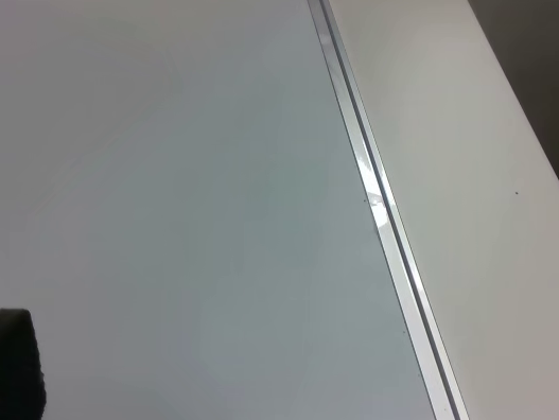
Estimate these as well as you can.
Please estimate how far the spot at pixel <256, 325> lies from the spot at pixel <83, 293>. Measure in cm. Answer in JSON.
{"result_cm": 10.8}
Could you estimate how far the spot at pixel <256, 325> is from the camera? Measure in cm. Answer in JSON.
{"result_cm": 38.4}
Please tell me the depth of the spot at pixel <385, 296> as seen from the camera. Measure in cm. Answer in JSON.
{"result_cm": 39.5}
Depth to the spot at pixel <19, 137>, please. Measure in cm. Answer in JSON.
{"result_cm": 47.9}
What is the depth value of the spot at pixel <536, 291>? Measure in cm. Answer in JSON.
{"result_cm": 39.6}
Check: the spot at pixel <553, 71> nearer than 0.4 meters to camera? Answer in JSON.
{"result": false}
